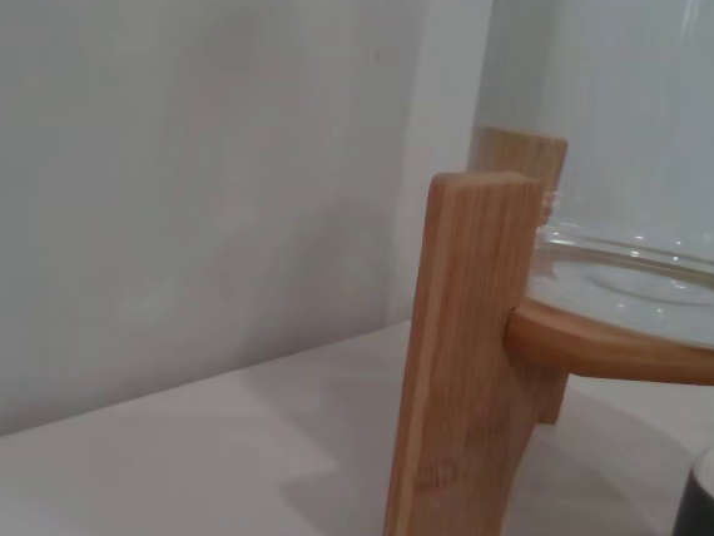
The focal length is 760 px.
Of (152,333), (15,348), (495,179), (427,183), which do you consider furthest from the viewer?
(427,183)

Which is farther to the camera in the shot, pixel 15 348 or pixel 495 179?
pixel 15 348

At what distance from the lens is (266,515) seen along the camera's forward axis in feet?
0.95

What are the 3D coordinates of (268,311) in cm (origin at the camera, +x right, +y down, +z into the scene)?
(-4.9, 2.4, 41.8)

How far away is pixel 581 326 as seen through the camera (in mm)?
229

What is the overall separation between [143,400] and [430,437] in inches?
6.85

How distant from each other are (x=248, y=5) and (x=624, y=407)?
0.920 feet

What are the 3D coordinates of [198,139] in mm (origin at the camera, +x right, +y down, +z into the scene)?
(-73, -59, 350)

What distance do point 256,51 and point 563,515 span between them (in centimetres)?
24.4

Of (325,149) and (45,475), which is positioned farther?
(325,149)

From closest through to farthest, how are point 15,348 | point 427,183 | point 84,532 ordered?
point 84,532, point 15,348, point 427,183

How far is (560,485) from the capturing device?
1.094ft

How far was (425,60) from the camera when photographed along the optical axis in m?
0.44

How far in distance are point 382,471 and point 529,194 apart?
153 millimetres

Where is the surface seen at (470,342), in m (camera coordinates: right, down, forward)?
(0.034, 0.023, 0.231)

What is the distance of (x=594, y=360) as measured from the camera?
0.22 m

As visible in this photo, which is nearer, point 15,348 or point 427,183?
point 15,348

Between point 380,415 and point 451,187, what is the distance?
18.5 centimetres

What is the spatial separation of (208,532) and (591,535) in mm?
148

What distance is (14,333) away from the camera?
32.0 cm

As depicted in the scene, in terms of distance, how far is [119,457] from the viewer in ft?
1.03

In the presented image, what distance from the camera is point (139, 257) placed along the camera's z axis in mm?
349

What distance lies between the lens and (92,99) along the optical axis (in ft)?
1.01
